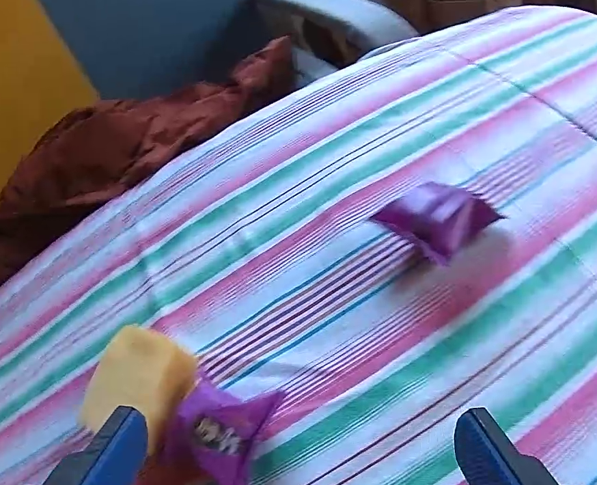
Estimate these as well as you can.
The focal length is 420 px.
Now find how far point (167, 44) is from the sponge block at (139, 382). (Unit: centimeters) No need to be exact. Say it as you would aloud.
seventy-five centimetres

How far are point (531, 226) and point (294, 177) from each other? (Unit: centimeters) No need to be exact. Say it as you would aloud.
seventeen centimetres

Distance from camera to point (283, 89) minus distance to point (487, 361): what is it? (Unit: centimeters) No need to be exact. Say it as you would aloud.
thirty-four centimetres

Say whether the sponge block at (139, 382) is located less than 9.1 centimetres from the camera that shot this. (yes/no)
no

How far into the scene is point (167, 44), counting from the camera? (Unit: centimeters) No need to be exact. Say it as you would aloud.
seventy-five centimetres

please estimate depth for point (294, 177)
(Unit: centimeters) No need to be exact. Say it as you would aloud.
thirty-one centimetres

